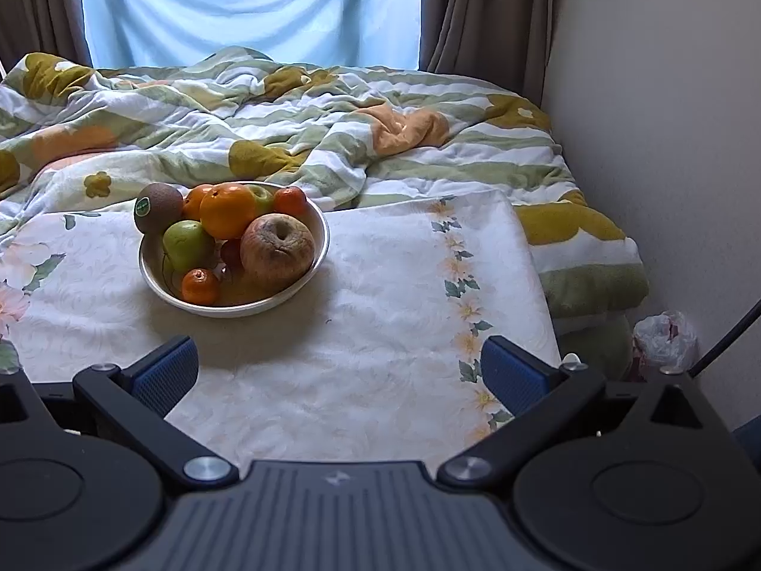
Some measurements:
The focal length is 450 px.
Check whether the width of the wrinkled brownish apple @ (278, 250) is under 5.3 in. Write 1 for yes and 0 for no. 1
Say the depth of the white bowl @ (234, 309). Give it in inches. About 14.5 in
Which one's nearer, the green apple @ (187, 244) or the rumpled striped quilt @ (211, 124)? The green apple
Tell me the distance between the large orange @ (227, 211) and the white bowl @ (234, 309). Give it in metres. About 0.093 m
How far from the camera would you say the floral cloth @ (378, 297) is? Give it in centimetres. About 42.5 cm
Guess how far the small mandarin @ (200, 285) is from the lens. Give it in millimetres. About 390 mm
